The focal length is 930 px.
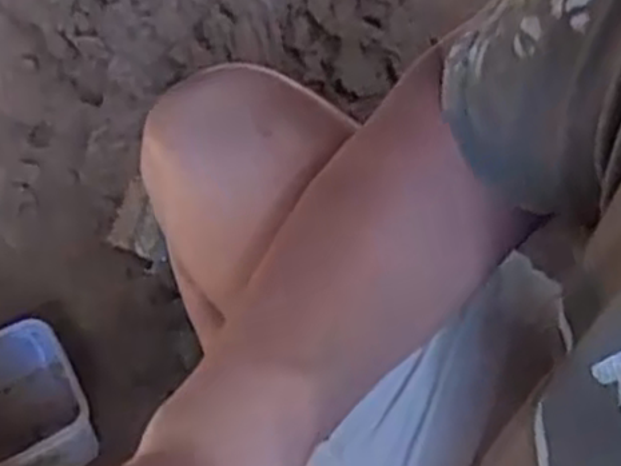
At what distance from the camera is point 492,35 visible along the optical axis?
393 millimetres

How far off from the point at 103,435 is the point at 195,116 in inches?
16.83

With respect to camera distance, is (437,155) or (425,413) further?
(425,413)

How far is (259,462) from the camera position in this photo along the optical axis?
331 mm

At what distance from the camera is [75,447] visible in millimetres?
823

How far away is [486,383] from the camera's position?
538mm

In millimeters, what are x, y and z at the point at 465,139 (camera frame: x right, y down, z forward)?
(65, -40, 399)

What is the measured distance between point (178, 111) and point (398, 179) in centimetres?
19.7

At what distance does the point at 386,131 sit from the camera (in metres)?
0.44

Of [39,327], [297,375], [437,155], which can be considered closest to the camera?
[297,375]

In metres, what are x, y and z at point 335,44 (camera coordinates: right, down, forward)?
(0.026, -0.197, 0.975)

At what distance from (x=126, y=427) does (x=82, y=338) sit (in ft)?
0.38

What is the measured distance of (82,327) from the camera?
0.95 m

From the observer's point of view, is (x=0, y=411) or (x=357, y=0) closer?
(x=0, y=411)

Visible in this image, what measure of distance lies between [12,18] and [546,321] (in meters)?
0.81

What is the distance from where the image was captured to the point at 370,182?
42.7 centimetres

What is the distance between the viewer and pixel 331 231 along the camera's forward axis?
415mm

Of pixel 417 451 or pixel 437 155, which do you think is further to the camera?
pixel 417 451

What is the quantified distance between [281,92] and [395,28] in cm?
47.9

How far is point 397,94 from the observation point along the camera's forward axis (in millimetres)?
447

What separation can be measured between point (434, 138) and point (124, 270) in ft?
2.00

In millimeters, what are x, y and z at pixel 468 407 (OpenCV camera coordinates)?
(88, 98, 537)

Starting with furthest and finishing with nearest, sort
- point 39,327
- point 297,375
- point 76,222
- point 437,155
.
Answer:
point 76,222
point 39,327
point 437,155
point 297,375
